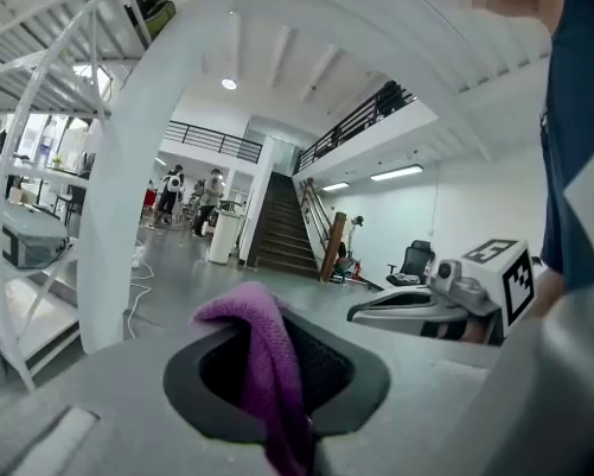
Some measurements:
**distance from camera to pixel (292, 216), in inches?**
176.2 inches

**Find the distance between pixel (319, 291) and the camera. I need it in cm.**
257.5 centimeters

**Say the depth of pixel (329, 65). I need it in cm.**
397.8 centimeters

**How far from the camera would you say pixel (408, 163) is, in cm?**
310.4 centimeters

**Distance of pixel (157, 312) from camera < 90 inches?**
Yes

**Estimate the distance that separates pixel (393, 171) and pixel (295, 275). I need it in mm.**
2570 millimeters

